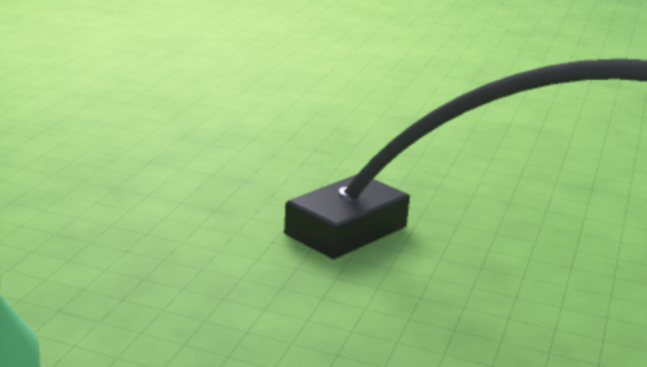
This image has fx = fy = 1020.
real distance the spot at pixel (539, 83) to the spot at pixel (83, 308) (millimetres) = 370
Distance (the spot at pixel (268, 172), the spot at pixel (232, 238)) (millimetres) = 147
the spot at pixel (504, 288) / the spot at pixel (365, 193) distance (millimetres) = 149
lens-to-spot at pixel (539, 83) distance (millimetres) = 680
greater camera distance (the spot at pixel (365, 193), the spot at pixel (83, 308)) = spot at pixel (365, 193)
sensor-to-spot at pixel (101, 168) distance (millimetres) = 997
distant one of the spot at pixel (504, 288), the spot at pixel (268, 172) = spot at pixel (268, 172)
